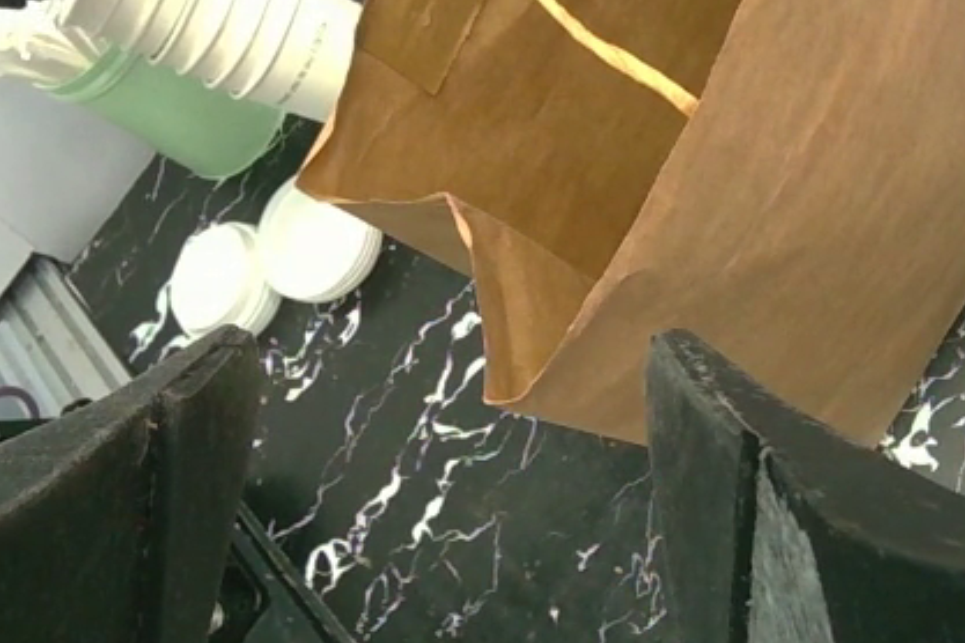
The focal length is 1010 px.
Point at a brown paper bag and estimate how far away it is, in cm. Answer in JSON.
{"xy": [785, 223], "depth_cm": 28.6}
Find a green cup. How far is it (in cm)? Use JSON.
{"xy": [211, 130], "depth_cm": 73.7}
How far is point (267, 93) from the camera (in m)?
0.572
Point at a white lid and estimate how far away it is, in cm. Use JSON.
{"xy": [313, 241], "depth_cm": 67.8}
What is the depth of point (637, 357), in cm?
27.1
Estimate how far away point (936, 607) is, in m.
0.055
